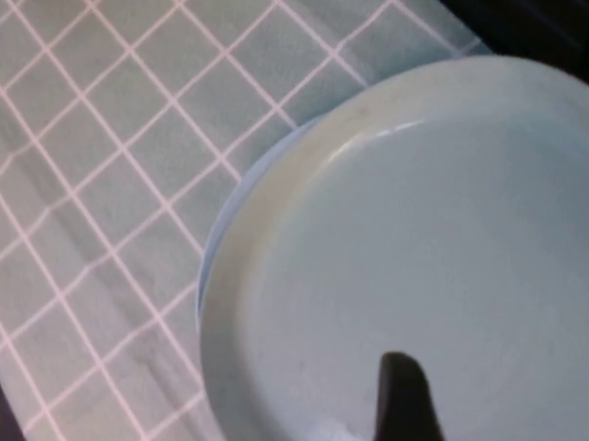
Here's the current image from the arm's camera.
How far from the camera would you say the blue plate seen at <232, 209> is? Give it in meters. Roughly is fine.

0.31 m

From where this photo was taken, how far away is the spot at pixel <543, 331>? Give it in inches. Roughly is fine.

10 in

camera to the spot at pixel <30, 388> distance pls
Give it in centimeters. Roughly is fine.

33 cm

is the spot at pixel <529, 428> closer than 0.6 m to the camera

Yes

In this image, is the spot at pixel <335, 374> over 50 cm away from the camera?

No

